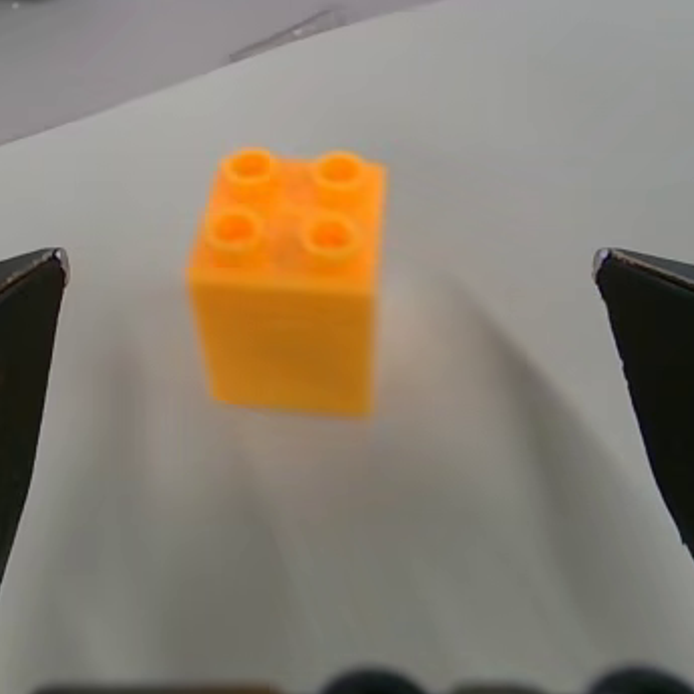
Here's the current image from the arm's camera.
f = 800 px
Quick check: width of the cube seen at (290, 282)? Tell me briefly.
A grasp on the cube seen at (290, 282) requires a jaw opening of about 3.1 centimeters.

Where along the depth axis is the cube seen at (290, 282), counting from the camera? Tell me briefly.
The cube seen at (290, 282) lies at roughly 12.7 centimeters from the camera.

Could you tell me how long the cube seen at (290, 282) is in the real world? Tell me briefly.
The longest visible dimension of the cube seen at (290, 282) is 4.5 centimeters.

